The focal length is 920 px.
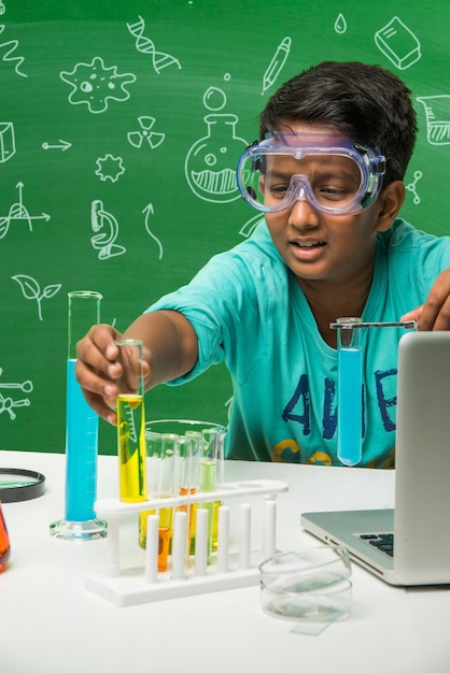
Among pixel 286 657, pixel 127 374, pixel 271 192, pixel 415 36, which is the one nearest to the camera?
pixel 286 657

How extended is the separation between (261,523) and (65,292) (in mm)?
1828

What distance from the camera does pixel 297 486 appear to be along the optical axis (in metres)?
1.41

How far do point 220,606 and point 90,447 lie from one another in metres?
0.31

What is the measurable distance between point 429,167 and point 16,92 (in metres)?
1.29

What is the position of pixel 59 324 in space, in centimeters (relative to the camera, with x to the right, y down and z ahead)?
(-52, -4, 289)

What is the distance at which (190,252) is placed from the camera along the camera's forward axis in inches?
111

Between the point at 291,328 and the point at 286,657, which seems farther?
the point at 291,328

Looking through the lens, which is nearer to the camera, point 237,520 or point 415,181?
point 237,520

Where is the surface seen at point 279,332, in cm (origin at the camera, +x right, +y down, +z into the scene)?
(11, -1, 179)

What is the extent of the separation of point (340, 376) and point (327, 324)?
0.68 meters

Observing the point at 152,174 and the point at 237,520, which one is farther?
the point at 152,174

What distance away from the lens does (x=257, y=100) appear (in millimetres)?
2770

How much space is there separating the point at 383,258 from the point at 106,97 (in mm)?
1356

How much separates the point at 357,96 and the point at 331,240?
271 mm

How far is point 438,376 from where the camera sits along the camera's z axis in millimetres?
940

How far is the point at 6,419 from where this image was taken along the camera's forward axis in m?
2.93

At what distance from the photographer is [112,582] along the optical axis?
0.94 metres

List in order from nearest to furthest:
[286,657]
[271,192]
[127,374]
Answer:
[286,657]
[127,374]
[271,192]

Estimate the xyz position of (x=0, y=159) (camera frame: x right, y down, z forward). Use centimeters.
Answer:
(-71, -56, 290)

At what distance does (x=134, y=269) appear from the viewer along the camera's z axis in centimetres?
285

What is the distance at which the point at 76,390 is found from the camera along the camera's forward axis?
1.14 metres

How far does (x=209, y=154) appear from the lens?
2805 mm
